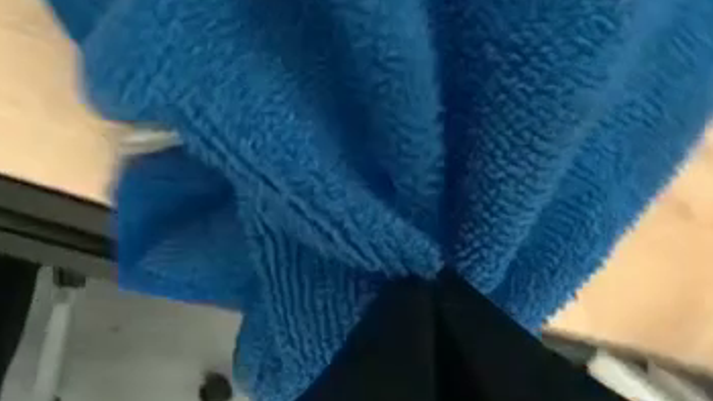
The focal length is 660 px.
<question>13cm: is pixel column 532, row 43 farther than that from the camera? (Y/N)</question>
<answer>N</answer>
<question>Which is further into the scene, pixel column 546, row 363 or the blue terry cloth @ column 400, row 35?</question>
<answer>The blue terry cloth @ column 400, row 35</answer>
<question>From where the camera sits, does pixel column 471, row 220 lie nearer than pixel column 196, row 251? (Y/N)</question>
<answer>Y</answer>
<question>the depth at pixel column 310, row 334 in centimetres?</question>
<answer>11.1cm</answer>
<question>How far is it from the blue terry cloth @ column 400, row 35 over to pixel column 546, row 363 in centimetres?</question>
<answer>5.0cm</answer>
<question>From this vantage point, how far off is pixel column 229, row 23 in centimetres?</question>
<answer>9.4cm</answer>
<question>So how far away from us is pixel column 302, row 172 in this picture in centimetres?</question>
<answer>9.9cm</answer>
